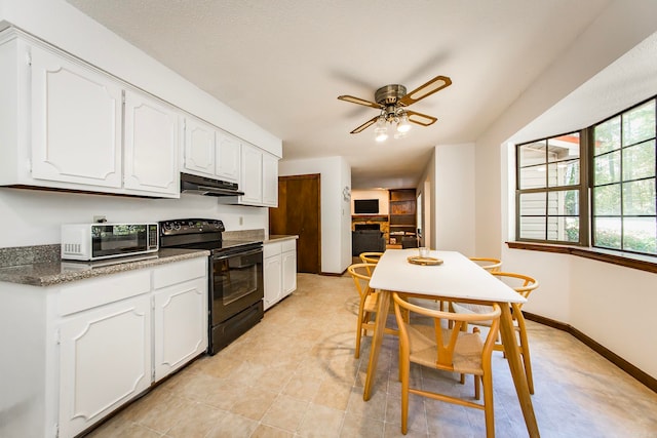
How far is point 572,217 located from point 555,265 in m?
0.52

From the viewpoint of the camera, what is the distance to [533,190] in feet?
9.00

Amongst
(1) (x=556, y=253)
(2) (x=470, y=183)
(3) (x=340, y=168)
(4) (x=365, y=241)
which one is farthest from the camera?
(4) (x=365, y=241)

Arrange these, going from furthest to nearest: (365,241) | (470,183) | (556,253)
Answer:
1. (365,241)
2. (470,183)
3. (556,253)

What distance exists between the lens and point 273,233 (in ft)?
17.1

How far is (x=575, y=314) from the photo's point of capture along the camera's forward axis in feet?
7.41

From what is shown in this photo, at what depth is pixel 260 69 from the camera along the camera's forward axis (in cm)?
196

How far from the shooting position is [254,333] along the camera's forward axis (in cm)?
237

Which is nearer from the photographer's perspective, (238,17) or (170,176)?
(238,17)

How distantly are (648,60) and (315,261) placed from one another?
14.6 ft

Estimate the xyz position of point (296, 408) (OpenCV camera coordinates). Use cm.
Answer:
(-20, 116, 144)

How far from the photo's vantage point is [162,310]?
1.61m

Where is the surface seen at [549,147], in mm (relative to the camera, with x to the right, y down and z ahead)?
(2466, -801, 2639)

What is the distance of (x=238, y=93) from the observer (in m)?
2.35

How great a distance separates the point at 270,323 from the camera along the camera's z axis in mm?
2598

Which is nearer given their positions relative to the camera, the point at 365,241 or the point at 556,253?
the point at 556,253

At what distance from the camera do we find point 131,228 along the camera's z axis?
62.7 inches

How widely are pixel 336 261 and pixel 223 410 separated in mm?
3410

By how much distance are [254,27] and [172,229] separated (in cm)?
175

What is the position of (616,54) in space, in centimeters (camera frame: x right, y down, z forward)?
(166, -95, 137)

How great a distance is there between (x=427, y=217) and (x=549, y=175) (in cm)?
354

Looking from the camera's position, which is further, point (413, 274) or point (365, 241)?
point (365, 241)

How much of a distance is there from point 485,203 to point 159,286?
156 inches
